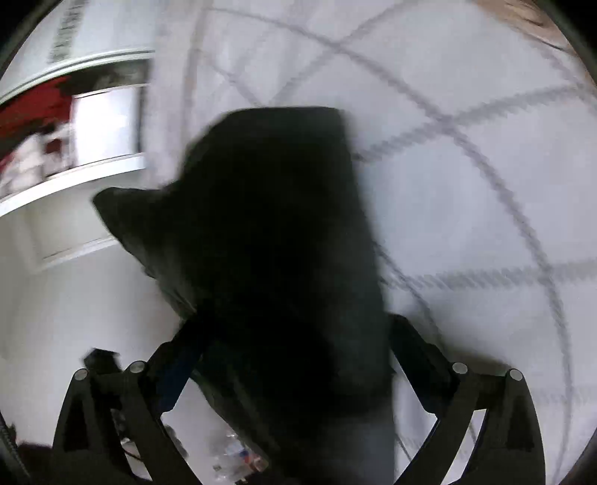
Could you figure out which of the point at column 294, row 207 and the point at column 123, row 128 is farther away?

the point at column 123, row 128

In this picture, how far from the camera is the jacket at column 276, row 243 (mm)?

around 105 millimeters

How far is the point at column 321, row 230 from me, looking through this camera (mm)?

around 101 millimeters

Now find how far the point at column 453, row 253 is from the jacket at column 276, row 243. I need it in mm.

around 80 millimeters

Give me the range from the camera to the point at column 325, row 288. I need it in mm.

around 101 millimeters

So how far away from us is the point at column 453, row 253 in this picture (mm)?

around 84 millimeters

